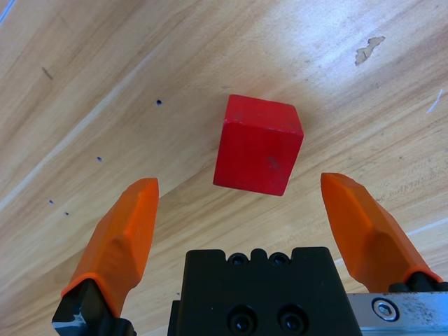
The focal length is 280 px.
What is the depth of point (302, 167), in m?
0.190
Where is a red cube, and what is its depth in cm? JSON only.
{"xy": [259, 143], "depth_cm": 13.7}
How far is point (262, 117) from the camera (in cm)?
14.1
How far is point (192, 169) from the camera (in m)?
0.199
